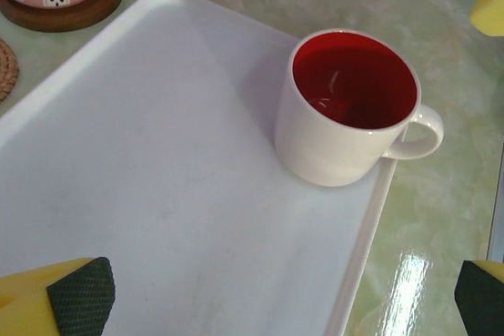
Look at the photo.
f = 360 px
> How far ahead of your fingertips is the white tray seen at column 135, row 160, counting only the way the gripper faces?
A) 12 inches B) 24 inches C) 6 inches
C
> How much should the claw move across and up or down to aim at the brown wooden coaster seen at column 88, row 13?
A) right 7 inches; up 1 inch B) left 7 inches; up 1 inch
B
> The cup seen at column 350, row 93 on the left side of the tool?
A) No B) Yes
A
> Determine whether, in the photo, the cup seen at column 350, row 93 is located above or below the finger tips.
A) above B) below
A
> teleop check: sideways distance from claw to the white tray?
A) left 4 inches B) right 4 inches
A
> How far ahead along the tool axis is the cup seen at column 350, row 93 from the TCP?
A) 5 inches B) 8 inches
B
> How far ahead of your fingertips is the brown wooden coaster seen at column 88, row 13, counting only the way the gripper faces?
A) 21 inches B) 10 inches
B
